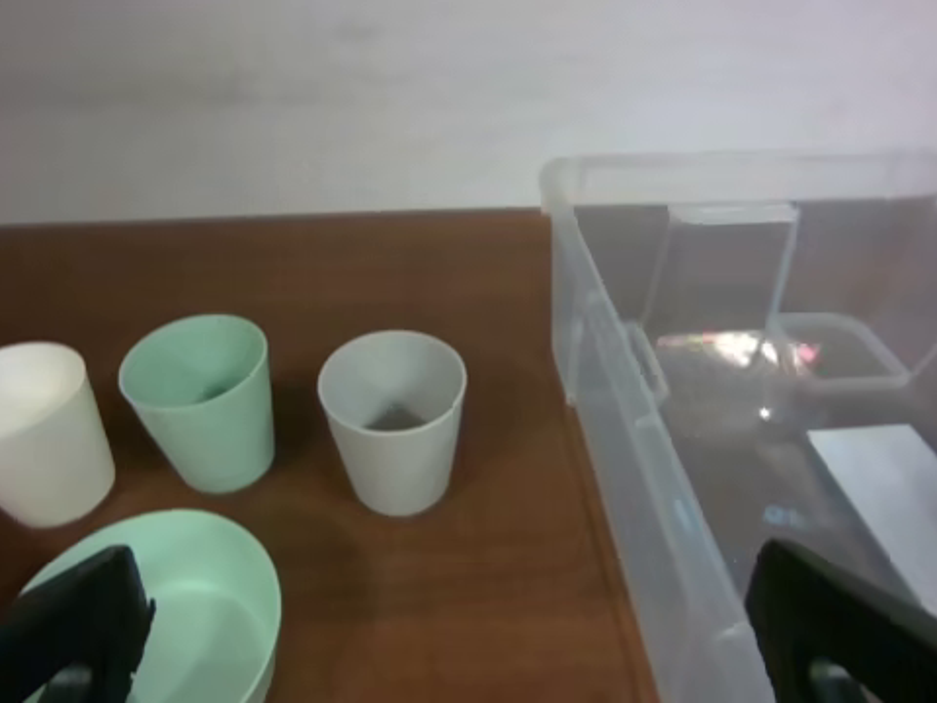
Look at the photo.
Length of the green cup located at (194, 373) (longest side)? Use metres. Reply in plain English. In the real world, the longest dimension of the green cup located at (194, 373) is about 0.101 m.
